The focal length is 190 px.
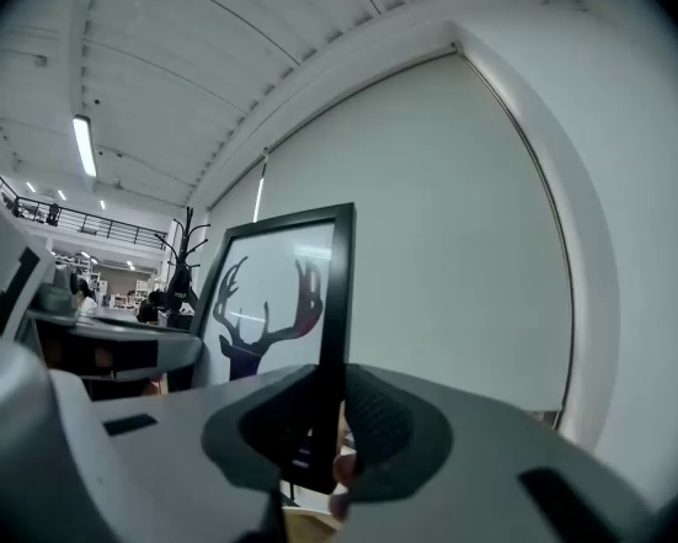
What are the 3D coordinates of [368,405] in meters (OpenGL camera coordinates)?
(0.015, -0.068, -0.082)

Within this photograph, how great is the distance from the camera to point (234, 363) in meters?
0.127

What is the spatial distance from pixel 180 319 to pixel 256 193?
50.09 inches

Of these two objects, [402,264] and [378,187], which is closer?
[402,264]

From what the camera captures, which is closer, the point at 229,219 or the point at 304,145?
the point at 304,145

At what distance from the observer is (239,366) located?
125 millimetres

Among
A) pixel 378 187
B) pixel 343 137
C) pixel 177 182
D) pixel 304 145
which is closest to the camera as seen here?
pixel 378 187

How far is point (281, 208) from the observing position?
1232mm

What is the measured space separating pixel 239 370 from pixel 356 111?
145.7 cm

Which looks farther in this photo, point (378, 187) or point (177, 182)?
point (177, 182)

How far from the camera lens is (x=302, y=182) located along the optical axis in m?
1.155

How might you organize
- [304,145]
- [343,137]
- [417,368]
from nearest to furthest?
[417,368] → [343,137] → [304,145]

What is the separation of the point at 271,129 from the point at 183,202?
2.287m

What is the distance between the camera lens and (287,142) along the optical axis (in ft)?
4.641

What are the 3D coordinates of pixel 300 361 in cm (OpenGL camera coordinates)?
(-2.6, -6.1, -11.8)

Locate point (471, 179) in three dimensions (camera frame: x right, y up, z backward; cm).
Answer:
(51.2, 35.4, -58.6)

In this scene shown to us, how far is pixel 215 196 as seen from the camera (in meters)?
2.104

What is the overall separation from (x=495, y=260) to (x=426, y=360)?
412 millimetres

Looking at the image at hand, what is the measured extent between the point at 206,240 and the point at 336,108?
1.321 m

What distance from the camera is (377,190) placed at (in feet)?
2.689

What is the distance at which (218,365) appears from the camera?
0.128m

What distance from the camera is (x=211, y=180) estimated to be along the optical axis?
1.869 meters

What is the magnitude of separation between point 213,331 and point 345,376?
118 millimetres
